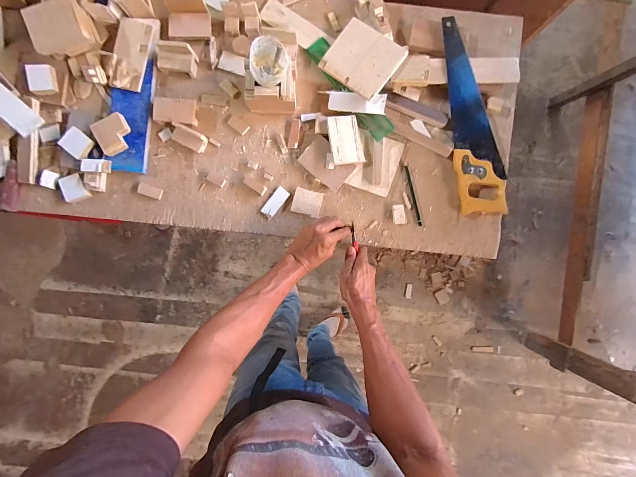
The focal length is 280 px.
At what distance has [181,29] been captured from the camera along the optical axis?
0.578 m

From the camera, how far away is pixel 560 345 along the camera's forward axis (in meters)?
1.223

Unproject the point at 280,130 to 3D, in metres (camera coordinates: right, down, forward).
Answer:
(-0.081, -0.233, 0.602)

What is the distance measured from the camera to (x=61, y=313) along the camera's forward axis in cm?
132.3

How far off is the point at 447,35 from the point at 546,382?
160.0cm

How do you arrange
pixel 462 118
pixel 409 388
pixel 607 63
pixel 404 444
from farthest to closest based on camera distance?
pixel 607 63, pixel 462 118, pixel 409 388, pixel 404 444

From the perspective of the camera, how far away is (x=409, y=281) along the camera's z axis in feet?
4.550

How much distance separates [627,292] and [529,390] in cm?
71.5

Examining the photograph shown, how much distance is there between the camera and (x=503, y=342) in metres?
1.368

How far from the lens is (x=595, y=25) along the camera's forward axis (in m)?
1.243

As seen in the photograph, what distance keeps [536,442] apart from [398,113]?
1.729 metres

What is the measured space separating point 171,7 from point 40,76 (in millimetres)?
292

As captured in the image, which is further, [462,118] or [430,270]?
[430,270]

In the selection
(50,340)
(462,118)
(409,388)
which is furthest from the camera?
(50,340)

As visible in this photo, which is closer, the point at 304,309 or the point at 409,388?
the point at 409,388

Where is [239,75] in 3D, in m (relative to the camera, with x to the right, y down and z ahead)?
(-0.166, -0.347, 0.592)

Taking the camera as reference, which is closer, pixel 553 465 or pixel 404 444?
pixel 404 444

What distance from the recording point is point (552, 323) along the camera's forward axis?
135.1 centimetres

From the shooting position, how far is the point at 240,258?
1.363 meters

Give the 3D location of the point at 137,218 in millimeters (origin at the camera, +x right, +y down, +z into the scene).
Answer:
(-383, -43, 590)

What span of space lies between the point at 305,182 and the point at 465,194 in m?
0.342

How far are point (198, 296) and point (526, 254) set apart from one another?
1640 mm

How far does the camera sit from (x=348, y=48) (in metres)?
0.571
